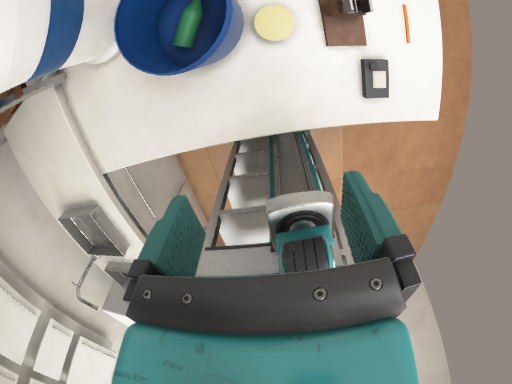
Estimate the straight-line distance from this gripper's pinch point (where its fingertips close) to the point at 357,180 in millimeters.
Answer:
57

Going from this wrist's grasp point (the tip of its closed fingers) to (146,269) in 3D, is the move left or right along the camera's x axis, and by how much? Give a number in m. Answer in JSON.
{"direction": "left", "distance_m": 0.056}

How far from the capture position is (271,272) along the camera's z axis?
53.5cm

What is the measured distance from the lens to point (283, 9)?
42.8 centimetres

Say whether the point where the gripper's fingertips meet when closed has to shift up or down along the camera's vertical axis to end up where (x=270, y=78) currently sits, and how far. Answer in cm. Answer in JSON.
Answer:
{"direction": "up", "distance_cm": 36.2}

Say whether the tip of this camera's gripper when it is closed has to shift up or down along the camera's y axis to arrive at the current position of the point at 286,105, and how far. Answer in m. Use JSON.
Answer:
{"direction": "up", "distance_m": 0.291}

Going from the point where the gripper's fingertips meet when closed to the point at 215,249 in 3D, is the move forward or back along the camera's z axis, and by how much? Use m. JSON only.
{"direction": "forward", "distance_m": 0.512}

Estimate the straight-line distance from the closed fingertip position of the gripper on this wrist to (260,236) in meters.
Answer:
0.837

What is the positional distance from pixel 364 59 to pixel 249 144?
3.531 feet

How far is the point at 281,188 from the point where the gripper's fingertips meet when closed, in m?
0.757

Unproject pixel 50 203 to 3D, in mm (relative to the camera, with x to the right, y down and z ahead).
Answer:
(-1405, 79, 957)

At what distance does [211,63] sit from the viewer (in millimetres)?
514

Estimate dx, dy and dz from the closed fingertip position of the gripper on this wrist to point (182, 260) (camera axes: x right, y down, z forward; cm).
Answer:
(-4.8, 2.9, -2.0)

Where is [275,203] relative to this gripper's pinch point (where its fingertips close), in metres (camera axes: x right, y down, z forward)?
(0.039, 0.017, 0.361)

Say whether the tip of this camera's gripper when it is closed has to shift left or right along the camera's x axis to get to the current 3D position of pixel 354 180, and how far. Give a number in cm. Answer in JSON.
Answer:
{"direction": "right", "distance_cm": 4.5}

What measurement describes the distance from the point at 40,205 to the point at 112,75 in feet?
5.019

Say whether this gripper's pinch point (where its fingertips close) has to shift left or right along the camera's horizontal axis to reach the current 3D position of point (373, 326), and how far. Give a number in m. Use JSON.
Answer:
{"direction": "right", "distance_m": 0.026}

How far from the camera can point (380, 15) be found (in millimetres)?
414

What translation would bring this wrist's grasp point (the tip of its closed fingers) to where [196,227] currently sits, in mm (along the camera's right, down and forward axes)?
(-46, 14, 4)

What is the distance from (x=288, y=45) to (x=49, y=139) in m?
1.146
